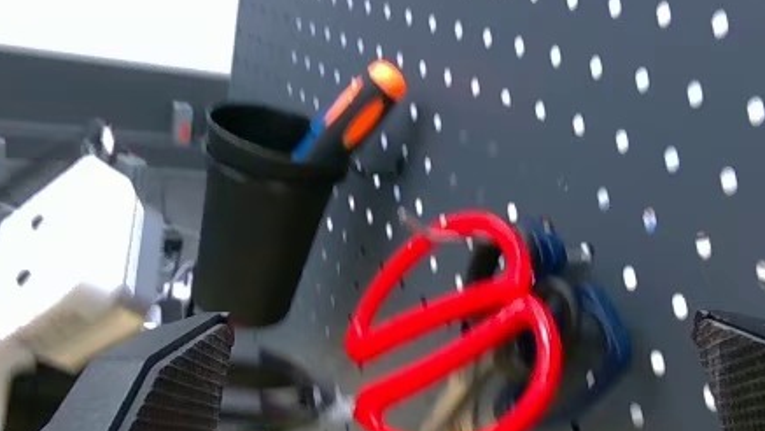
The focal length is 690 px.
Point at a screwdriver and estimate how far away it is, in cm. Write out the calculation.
Position in the image: (338, 130)
Edges: (309, 162), (396, 68)
Apparent size = √((396 - 309)² + (162 - 68)²) = 128 px
Real size ≈ 6.4 cm
Depth = focal length × real size / apparent size = 690 × 6.4 / 128 = 34.5 cm
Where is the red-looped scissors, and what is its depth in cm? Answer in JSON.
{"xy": [498, 305], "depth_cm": 24.9}
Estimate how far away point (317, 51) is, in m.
0.46
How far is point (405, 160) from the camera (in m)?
0.38
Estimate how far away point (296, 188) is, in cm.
35.4
